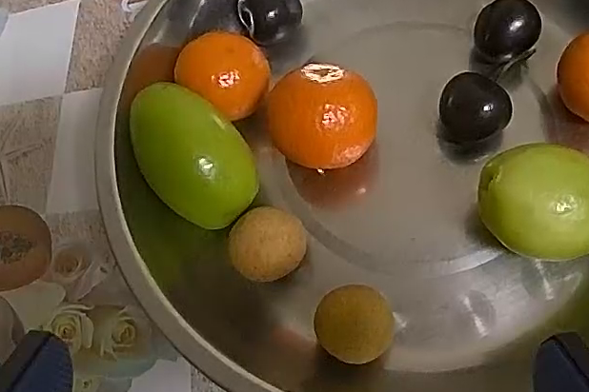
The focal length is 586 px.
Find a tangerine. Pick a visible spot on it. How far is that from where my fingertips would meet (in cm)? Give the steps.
Where the fingertips would meet: pixel (303, 335), depth ≈ 12.9 cm
Tangerine: pixel (323, 116), depth ≈ 19.8 cm
Forward = object depth - fingertip depth = 19.8 - 12.9 = 6.9 cm
Right of the fingertips ≈ 0.7 cm
Down from the fingertips ≈ -5.7 cm
Distance = √(forward² + right² + down²) = √(6.9² + 0.7² + (-5.7)²) = 9.0 cm
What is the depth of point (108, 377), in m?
0.20
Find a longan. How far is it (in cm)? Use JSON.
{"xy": [351, 322], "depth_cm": 17.9}
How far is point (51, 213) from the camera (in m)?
0.23
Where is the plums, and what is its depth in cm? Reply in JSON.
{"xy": [475, 109], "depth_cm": 20.7}
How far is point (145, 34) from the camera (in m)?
0.23
